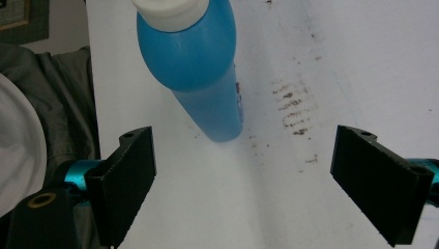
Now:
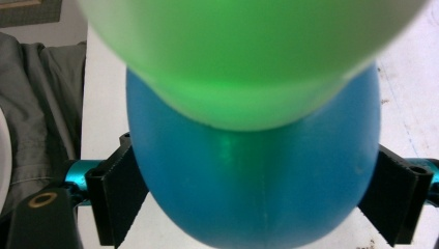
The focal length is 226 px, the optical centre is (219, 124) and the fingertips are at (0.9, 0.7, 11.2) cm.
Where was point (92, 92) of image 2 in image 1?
[99, 83]
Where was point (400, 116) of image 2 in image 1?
[329, 67]
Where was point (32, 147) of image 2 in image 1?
[59, 130]
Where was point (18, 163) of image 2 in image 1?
[50, 142]
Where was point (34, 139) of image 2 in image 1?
[59, 124]
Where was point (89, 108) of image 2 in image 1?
[99, 93]
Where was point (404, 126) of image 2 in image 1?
[333, 73]
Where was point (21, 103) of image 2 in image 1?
[44, 98]
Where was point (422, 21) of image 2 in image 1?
out of view
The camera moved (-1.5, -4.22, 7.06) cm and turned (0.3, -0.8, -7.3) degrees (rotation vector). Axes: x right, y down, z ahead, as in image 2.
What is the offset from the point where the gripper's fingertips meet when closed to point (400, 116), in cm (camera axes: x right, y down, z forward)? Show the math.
In image 1: (329, 67)
Lens distortion: small
Without the rotation = (329, 67) rotated by (-0.3, 0.8, 7.3) degrees = (339, 83)
Shift in x = 339 − 400 = -61 px
Pixels from centre = 339 − 219 = 120 px
Depth = (focal length × move right − pixels from centre × move ahead) ÷ shift = (226 × (-1.5) − 120 × 7.06) ÷ (-61) = (-339 − 847.2) ÷ (-61) = -1186.2 ÷ (-61) = 19.4 cm
Right of the camera ≈ 15.7 cm
Down from the camera ≈ -0.7 cm
From the fingertips = (right, down, depth) − fingertips = (15.7, -0.7, 19.4) − (0.9, 0.7, 11.2) = (14.8, -1.4, 8.2) cm
Between the fingers? no
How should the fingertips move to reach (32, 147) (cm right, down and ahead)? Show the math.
In image 1: (59, 130)
Lens distortion: small
Without the rotation = (59, 130) rotated by (-0.3, 0.8, 7.3) degrees = (64, 111)
Shift in y = 111 − 147 = -36 px
Pixels from centre = 111 − 124 = -13 px
Depth = (focal length × move down − pixels from centre × move ahead) ÷ shift = (226 × (-4.22) − (-13) × 7.06) ÷ (-36) = (-953.72 − (-91.78)) ÷ (-36) = -861.94 ÷ (-36) = 23.9 cm
Right of the camera ≈ -20.0 cm
Down from the camera ≈ 2.5 cm
From the fingertips = (right, down, depth) − fingertips = (-20.0, 2.5, 23.9) − (0.9, 0.7, 11.2) = (-20.9, 1.8, 12.7) cm
Between the fingers? no
